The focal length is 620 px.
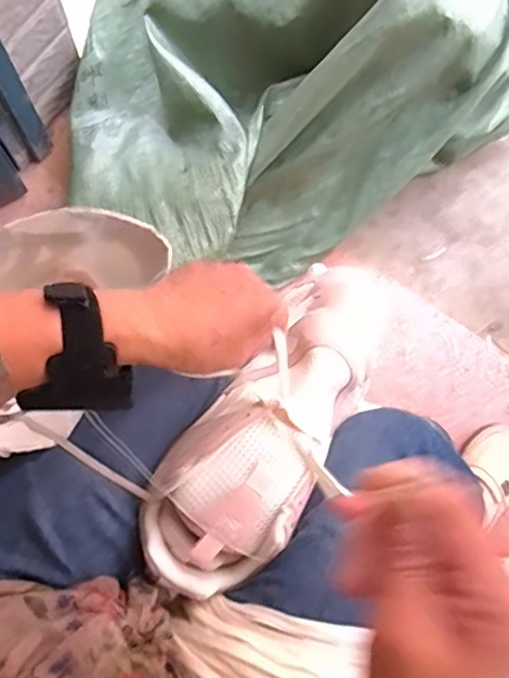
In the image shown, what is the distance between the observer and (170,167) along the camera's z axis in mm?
950

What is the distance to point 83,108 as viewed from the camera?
1.00m

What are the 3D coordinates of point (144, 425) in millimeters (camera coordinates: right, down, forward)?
(-82, 63, 453)

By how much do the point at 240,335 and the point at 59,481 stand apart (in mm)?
180

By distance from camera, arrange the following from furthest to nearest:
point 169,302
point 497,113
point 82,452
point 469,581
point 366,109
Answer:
point 497,113, point 366,109, point 82,452, point 169,302, point 469,581

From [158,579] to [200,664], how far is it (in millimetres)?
62

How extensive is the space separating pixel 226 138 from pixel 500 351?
52.2 cm

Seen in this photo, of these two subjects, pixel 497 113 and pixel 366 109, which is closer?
pixel 366 109

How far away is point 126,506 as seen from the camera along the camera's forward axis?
45.0 centimetres

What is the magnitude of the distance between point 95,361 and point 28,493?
0.17 m

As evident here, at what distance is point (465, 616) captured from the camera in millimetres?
209

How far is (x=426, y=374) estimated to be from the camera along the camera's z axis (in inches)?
37.57

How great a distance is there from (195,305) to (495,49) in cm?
71.2

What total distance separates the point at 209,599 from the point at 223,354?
20.0cm

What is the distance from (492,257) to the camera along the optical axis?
1043 mm

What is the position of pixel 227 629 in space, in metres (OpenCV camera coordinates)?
(-0.019, 0.198, 0.423)

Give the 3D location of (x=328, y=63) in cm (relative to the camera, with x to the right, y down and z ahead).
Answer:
(9.6, -36.4, 83.0)

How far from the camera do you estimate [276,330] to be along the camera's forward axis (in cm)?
41.6

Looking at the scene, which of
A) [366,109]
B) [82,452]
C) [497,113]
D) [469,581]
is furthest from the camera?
[497,113]

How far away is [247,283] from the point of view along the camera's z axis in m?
0.37

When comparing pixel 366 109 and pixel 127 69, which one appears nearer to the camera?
pixel 366 109

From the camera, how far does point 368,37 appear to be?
0.80 meters
